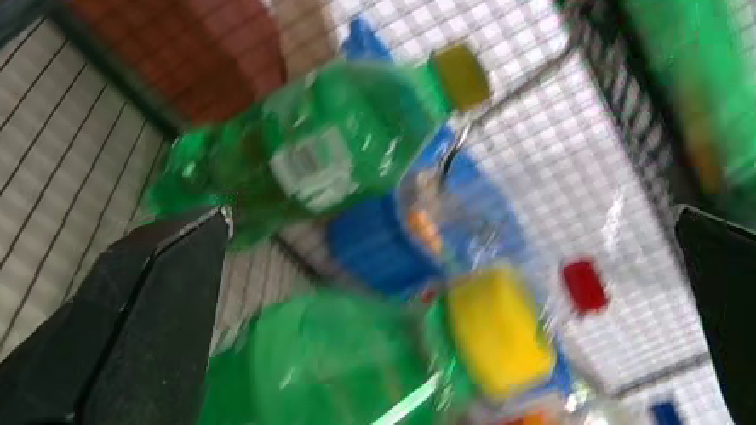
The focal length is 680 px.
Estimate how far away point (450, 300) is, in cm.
15.8
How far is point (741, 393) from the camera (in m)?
0.087
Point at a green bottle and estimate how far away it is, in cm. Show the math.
Position in the image: (329, 141)
Edges: (291, 81), (348, 203)
Apparent span = √((348 - 291)² + (203 - 81)²) = 135 px
True span ≈ 5.7 cm
Depth = focal length · true span / apparent span = 680 · 5.7 / 135 = 28.7 cm
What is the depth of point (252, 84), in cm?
34.6
